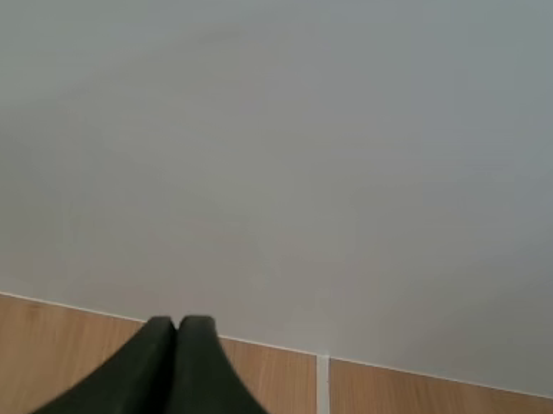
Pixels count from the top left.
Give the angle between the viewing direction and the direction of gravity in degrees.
46
